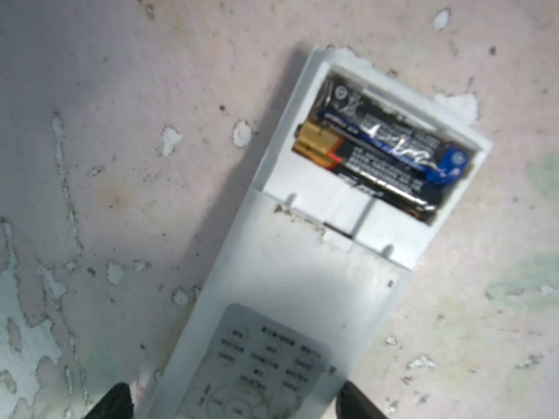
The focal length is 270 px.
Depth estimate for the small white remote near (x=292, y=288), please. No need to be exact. The camera is 8 centimetres from the small white remote near (x=292, y=288).
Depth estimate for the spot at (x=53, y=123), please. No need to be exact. The camera is 8 centimetres from the spot at (x=53, y=123).
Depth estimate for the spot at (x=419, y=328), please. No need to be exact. The camera is 11 centimetres from the spot at (x=419, y=328).
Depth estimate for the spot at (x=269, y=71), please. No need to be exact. The camera is 9 centimetres from the spot at (x=269, y=71).
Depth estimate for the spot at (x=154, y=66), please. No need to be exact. The camera is 8 centimetres from the spot at (x=154, y=66).
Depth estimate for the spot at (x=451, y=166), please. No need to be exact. The camera is 9 centimetres from the spot at (x=451, y=166).
